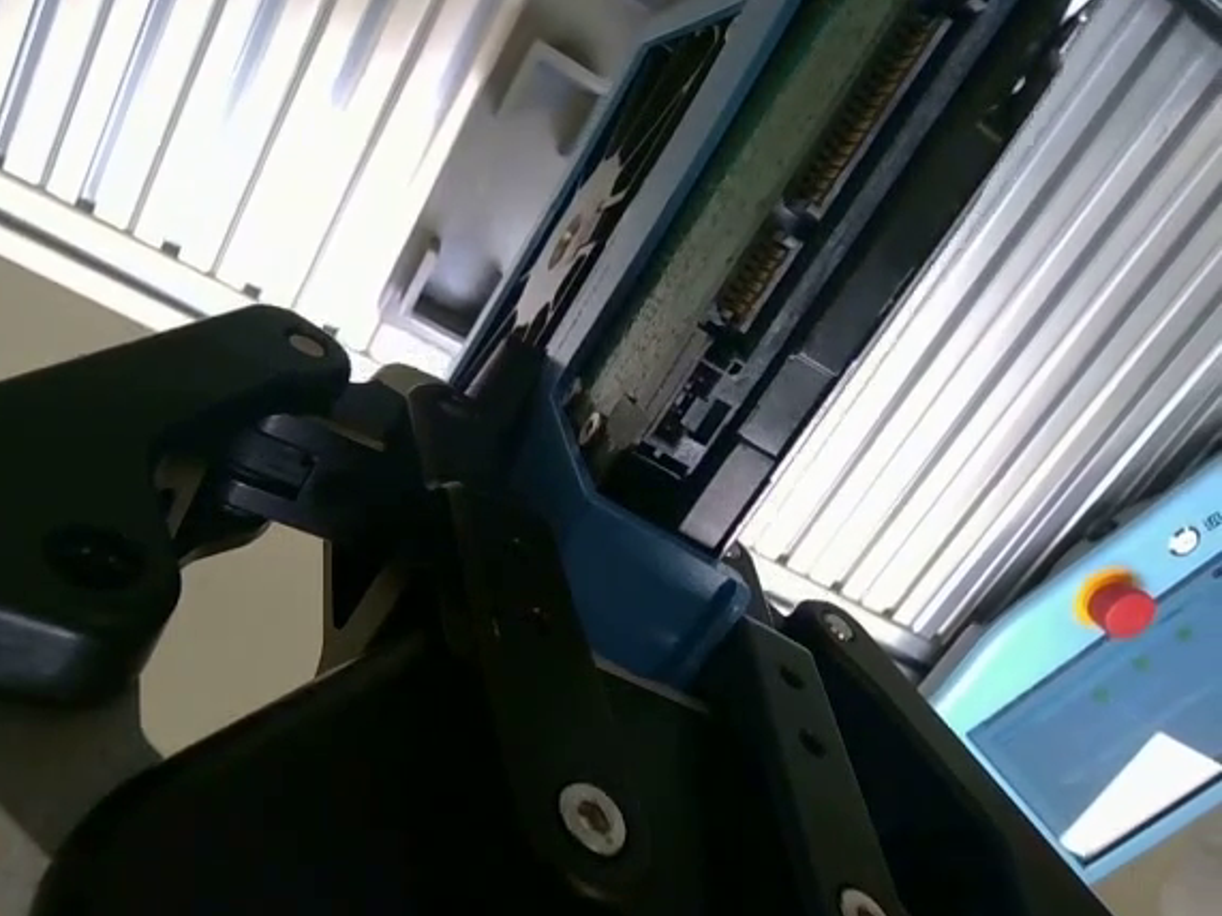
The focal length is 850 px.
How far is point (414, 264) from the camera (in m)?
0.41
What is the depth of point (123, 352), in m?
0.09
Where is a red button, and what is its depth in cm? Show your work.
Pixel: (1124, 608)
Edges: (1102, 588), (1143, 629)
Size in pixels = √((1143 − 1102)² + (629 − 588)²) = 58 px
Actual size ≈ 3.0 cm
Distance = focal length × actual size ÷ size in pixels = 850 × 3.0 ÷ 58 = 44.0 cm
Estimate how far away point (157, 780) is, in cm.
6.1
